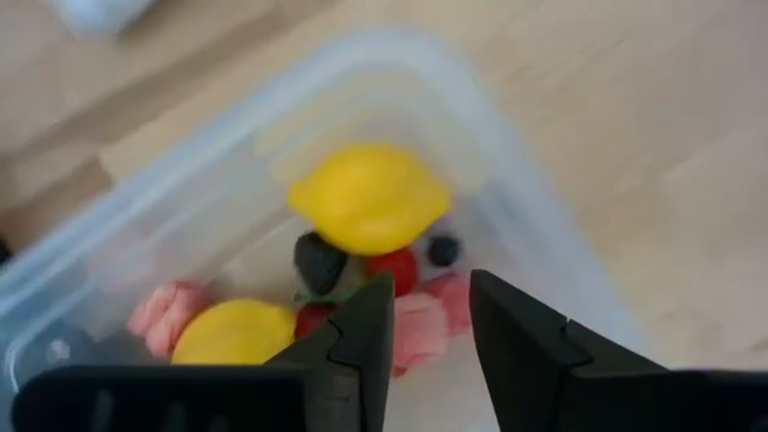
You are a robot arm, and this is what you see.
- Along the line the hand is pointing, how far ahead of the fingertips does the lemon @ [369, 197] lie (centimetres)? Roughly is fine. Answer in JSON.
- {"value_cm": 4}
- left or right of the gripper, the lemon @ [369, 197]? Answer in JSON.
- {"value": "left"}
